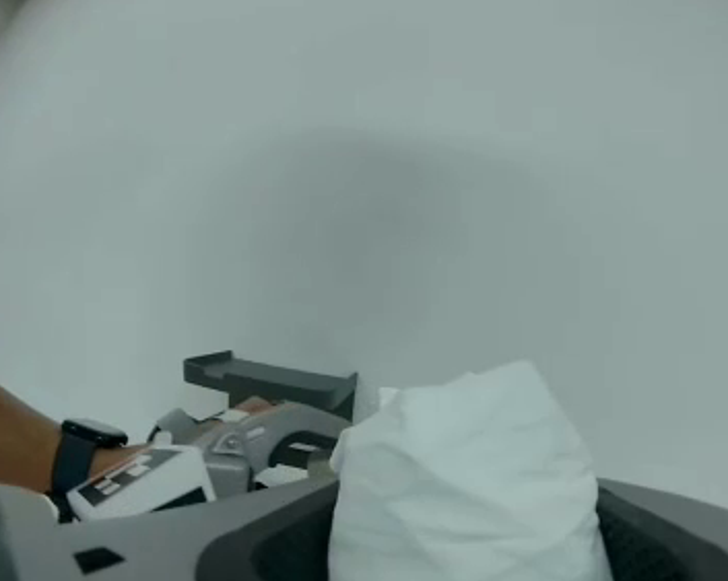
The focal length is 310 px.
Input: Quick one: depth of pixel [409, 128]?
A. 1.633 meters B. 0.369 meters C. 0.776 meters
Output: B
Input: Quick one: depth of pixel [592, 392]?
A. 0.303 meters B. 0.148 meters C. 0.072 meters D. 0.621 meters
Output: A
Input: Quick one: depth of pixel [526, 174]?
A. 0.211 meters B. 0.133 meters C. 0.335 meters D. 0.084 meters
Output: C
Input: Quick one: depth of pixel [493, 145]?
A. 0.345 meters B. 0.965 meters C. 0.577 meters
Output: A
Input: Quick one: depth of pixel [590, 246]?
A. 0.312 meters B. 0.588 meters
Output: A
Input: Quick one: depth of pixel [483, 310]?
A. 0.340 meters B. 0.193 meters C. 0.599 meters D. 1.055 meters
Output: A
